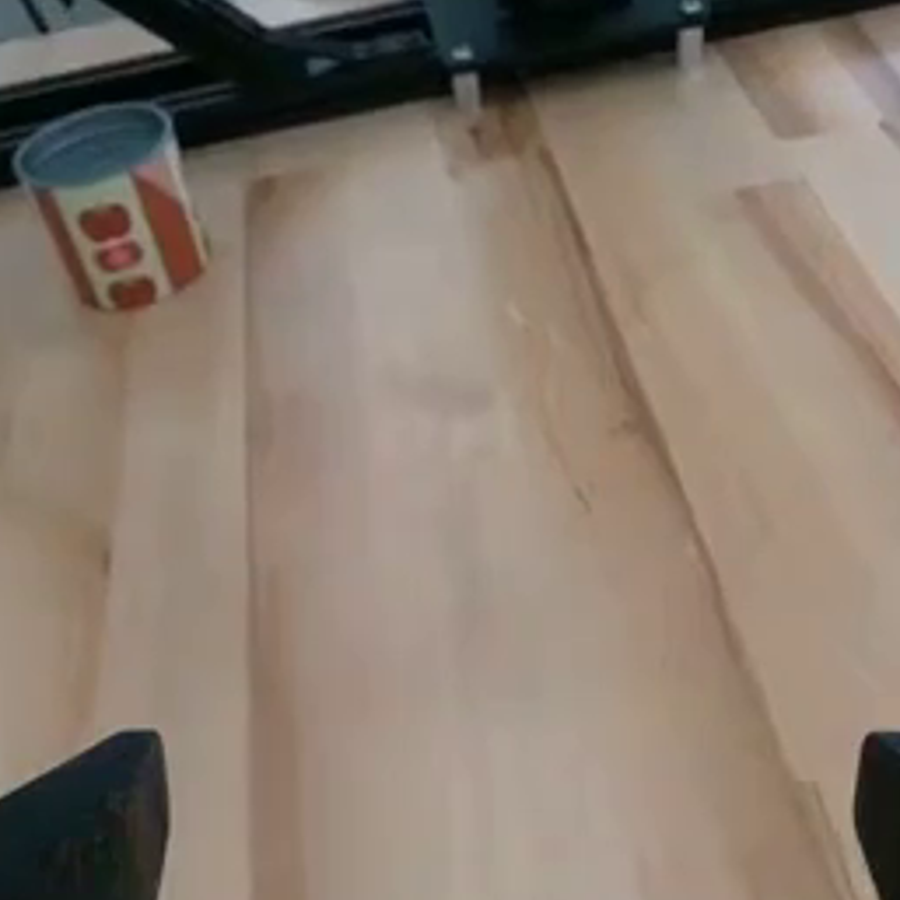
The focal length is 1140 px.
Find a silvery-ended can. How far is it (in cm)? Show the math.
Location: (99, 162)
Edges: (77, 114), (166, 293)
Size in pixels = √((166 - 77)² + (293 - 114)²) = 200 px
Real size ≈ 8.5 cm
Distance = focal length × real size / size in pixels = 1140 × 8.5 / 200 = 48.5 cm
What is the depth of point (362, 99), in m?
0.55
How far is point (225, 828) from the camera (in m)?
0.30
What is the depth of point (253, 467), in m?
0.39
